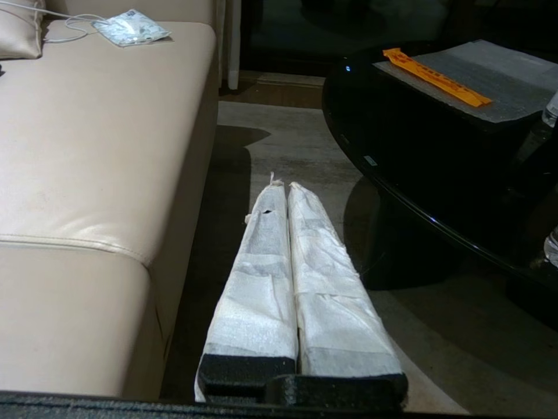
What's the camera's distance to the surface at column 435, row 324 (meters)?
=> about 0.904 meters
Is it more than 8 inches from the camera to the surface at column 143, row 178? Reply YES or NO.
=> YES
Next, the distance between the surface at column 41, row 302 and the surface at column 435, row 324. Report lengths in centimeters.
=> about 83.6 centimeters
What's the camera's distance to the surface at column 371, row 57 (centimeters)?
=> about 92.9 centimeters
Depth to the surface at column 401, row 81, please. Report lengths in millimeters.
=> about 841 millimeters
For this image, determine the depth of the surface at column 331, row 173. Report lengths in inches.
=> about 51.5 inches
